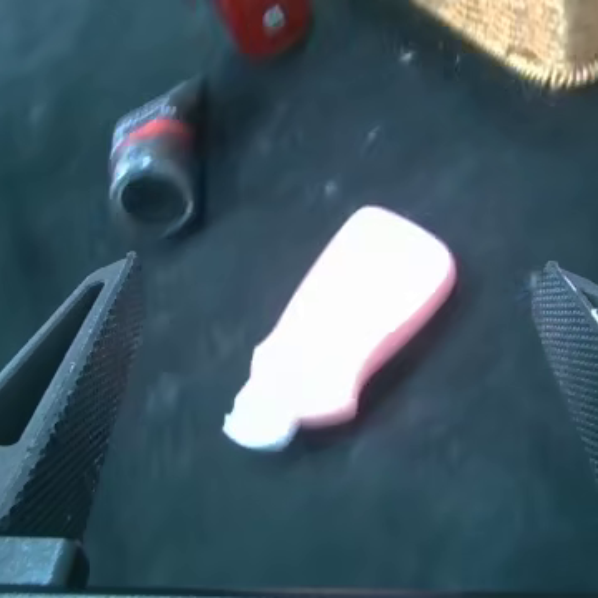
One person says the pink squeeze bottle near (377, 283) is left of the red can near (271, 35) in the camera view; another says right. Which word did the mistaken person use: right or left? left
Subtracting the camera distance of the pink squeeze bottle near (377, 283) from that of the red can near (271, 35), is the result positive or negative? positive
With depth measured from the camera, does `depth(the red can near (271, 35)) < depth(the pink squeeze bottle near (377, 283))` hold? no
